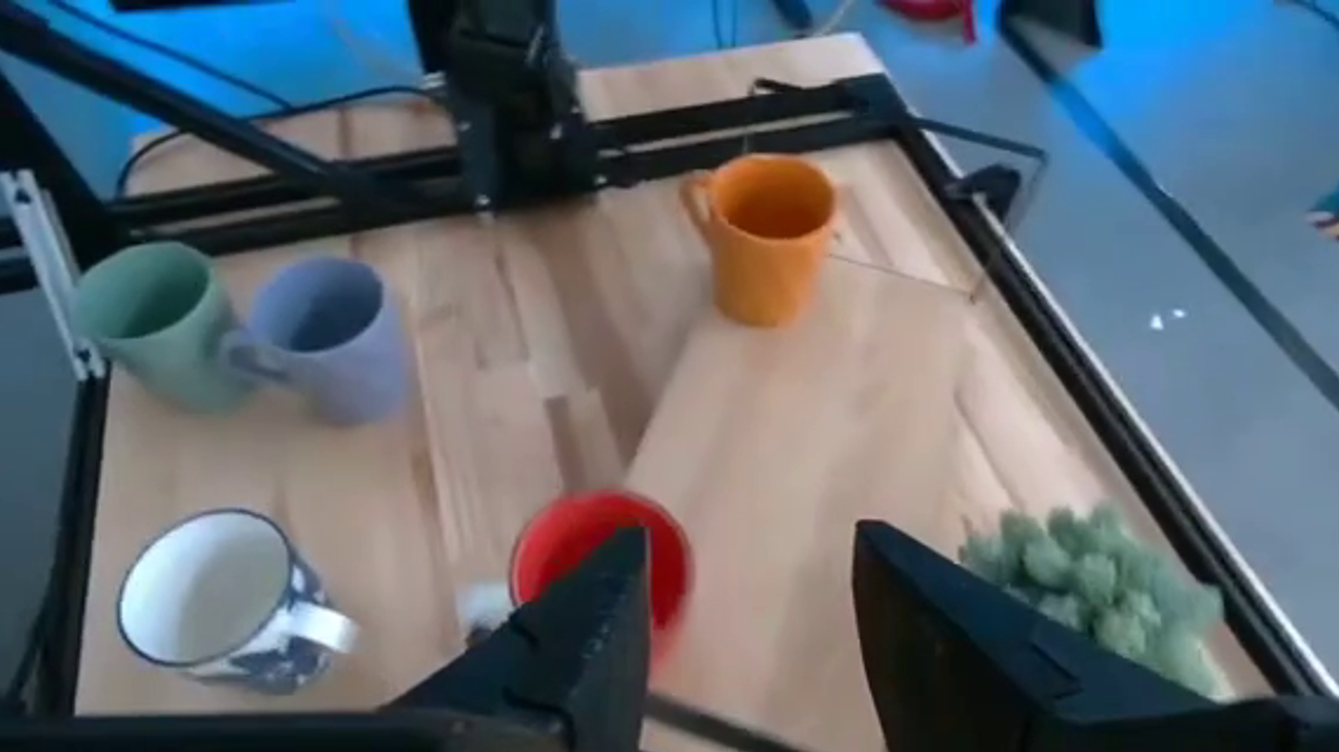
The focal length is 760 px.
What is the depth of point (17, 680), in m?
0.44
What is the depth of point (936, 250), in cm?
68.8
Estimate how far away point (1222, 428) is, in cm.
161.9
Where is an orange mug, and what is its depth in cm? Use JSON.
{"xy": [762, 203], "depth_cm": 55.6}
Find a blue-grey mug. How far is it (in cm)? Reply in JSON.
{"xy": [313, 330], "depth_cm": 53.4}
